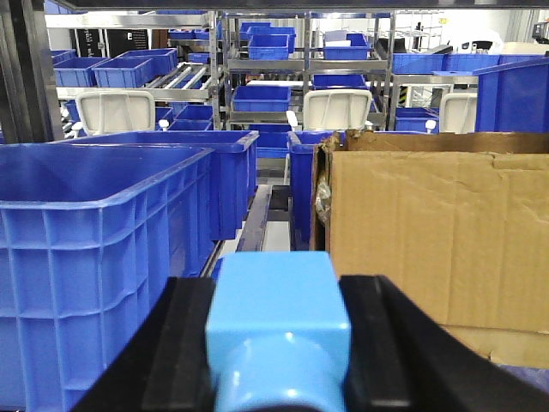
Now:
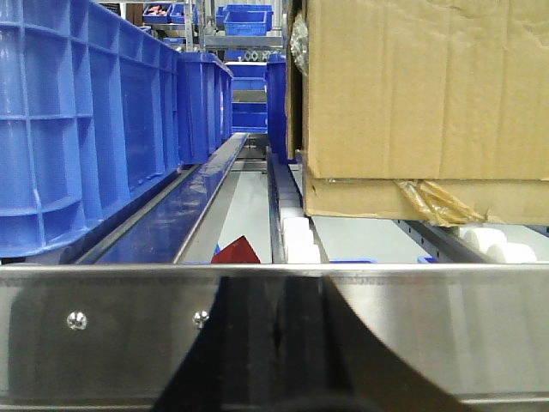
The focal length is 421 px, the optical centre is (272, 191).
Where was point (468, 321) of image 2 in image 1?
out of view
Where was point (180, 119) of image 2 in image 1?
[211, 204]
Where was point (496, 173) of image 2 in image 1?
[498, 322]
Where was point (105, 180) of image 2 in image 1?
hidden
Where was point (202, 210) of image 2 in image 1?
hidden
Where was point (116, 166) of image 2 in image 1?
hidden
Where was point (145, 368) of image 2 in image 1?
out of view
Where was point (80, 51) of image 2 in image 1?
[140, 230]
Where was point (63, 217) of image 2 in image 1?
hidden
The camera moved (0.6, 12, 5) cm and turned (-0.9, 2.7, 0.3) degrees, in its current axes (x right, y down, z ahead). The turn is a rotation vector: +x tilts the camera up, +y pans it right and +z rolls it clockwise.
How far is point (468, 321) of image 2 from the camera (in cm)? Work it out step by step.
In image 1: out of view, so can't triangulate
Estimated depth ≈ 21.1 cm
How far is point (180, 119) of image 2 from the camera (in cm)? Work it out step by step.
In image 1: (211, 204)
Lens distortion: small
Without the rotation = (211, 204) rotated by (0.9, -2.7, -0.3) degrees = (191, 198)
Shift in y = 198 - 119 = 79 px
Pixels from centre = 198 - 191 = 7 px
Depth = (focal length × move down - pixels from centre × move ahead) / shift = (421 × 12 - 7 × 5) / 79 = (5052 - 35) / 79 = 5017 / 79 = 63.5 cm
